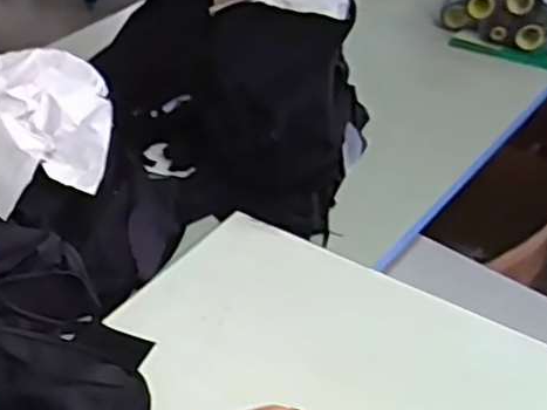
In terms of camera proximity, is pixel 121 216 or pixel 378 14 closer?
pixel 121 216

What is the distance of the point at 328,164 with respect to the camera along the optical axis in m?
1.000

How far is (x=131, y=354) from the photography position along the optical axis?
2.477 ft

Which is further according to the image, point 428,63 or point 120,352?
point 428,63

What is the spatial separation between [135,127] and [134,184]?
247mm

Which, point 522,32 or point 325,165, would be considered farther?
point 522,32

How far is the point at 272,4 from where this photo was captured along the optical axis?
3.554 feet

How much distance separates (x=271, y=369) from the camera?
0.756 meters

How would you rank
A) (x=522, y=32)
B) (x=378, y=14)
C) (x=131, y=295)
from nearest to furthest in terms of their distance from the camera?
(x=131, y=295), (x=522, y=32), (x=378, y=14)

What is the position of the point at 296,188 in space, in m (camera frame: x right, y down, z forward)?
(0.026, -0.019, 0.945)

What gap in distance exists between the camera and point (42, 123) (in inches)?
34.08

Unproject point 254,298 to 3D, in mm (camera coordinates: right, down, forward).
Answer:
(-22, 107, 836)

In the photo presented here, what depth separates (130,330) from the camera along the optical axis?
2.589ft

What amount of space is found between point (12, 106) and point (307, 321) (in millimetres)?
425

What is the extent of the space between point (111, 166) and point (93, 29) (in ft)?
2.410

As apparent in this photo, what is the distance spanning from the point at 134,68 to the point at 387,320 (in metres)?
0.606

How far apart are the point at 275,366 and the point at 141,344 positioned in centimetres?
14.6

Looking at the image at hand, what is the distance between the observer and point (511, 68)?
1445 millimetres

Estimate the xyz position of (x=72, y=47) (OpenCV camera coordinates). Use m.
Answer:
(-0.400, -0.311, 1.455)

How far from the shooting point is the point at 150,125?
1116 mm

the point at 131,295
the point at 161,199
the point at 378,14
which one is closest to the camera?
the point at 131,295

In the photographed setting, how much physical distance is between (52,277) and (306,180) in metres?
0.351

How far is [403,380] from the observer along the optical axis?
686 mm
